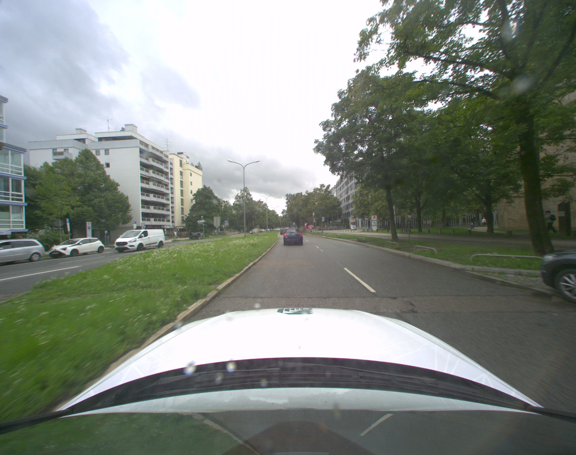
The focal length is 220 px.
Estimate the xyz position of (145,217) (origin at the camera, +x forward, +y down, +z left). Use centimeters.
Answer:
(5085, -202, 3453)

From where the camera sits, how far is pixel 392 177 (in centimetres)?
1543

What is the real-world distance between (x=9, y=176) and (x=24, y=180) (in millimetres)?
1217

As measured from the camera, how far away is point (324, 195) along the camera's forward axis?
127 ft

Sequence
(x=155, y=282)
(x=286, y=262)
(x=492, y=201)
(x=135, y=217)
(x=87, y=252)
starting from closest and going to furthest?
(x=155, y=282) < (x=286, y=262) < (x=492, y=201) < (x=87, y=252) < (x=135, y=217)

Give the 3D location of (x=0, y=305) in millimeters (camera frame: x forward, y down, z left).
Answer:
(4321, 1576, 5851)

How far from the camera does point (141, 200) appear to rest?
49.0 metres

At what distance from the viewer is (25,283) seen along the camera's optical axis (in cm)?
702

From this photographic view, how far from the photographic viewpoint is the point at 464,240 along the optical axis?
14.6 metres

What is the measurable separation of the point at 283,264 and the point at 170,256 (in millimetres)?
5864

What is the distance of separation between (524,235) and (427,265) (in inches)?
547

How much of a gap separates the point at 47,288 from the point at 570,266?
38.5ft

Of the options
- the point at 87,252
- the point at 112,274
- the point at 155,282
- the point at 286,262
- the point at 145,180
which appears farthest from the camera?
the point at 145,180

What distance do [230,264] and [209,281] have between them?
2.09 meters

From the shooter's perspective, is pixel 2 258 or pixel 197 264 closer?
pixel 197 264

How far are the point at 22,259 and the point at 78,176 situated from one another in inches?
1252

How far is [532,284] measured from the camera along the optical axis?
205 inches

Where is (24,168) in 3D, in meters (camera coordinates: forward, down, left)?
(22.88, -6.08, 28.43)

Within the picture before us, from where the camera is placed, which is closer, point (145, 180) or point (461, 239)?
point (461, 239)

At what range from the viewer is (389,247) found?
13399 millimetres

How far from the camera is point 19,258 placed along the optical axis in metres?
14.0

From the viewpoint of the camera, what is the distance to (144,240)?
20.0 metres
